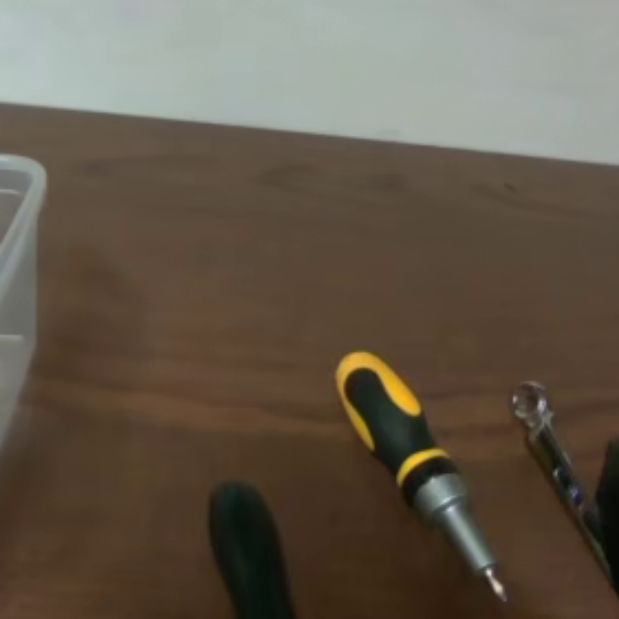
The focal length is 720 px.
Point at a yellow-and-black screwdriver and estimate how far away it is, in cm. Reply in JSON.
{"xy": [379, 402], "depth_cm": 31.2}
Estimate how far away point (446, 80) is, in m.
0.586
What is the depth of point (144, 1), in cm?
54.5
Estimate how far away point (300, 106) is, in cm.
59.9
